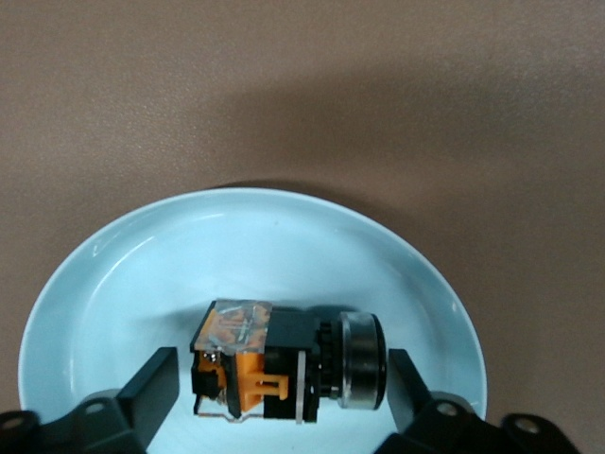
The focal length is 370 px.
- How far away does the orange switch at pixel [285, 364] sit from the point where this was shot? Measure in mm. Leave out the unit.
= 120
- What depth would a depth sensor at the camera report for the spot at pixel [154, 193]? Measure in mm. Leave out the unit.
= 141
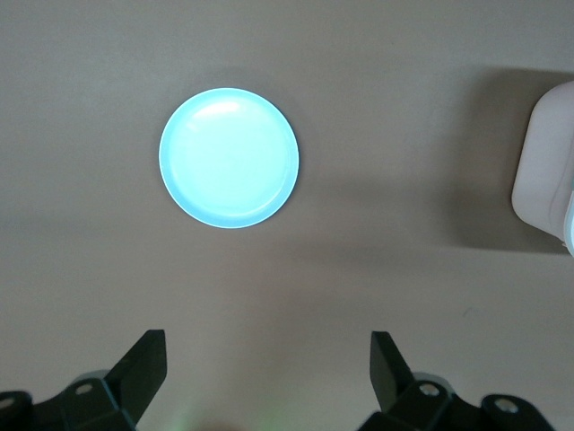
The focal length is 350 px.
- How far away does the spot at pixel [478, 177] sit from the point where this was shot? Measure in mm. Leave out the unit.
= 499
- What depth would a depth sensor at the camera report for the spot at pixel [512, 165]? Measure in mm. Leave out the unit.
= 496
